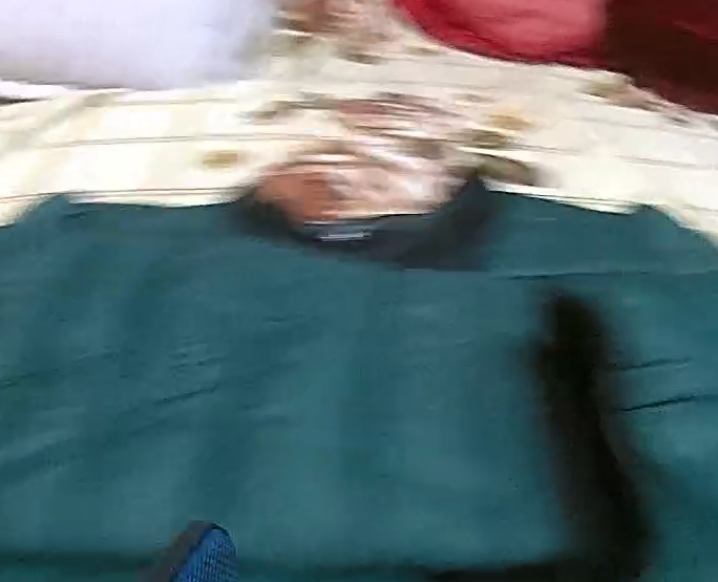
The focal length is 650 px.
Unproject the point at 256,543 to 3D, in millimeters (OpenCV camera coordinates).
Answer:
(-34, 77, 188)

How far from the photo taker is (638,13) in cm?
95.3

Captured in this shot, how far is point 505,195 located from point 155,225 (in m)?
0.216

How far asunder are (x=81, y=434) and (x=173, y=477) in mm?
42

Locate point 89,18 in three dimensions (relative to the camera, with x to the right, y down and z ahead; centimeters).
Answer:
(-30.4, -29.6, 61.7)

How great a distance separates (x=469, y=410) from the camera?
21.8cm

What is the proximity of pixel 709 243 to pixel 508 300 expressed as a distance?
19.0 centimetres

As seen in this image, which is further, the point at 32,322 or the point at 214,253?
the point at 214,253

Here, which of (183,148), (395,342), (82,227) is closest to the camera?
(395,342)

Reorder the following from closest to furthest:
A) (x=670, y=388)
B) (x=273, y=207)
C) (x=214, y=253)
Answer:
(x=670, y=388)
(x=214, y=253)
(x=273, y=207)

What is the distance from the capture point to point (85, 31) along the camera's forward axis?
617 mm

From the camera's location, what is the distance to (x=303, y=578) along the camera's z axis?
18.6 cm

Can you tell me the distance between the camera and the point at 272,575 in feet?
0.613

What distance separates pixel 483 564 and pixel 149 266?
0.614 feet

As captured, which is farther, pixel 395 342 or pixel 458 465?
pixel 395 342

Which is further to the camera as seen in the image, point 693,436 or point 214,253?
point 214,253

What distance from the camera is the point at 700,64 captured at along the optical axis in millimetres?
943

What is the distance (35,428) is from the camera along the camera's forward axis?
21.7 cm

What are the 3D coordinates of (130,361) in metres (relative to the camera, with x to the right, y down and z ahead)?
(-0.088, 0.024, 0.235)

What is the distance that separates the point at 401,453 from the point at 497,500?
0.114 feet

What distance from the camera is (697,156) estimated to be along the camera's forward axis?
597 mm

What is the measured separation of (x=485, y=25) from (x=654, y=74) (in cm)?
28.1

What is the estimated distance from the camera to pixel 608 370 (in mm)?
216
